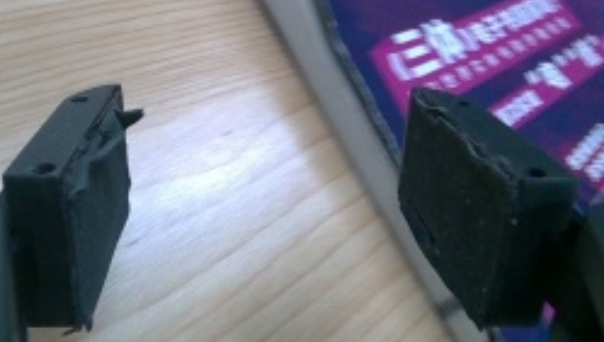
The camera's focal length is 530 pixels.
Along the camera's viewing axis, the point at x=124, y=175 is 9.2 centimetres out.
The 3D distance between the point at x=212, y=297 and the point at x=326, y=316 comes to 2.8 centimetres.
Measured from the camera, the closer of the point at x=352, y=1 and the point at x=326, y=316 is the point at x=326, y=316.
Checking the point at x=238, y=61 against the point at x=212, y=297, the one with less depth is the point at x=212, y=297.
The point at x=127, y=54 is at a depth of 13.6 centimetres.
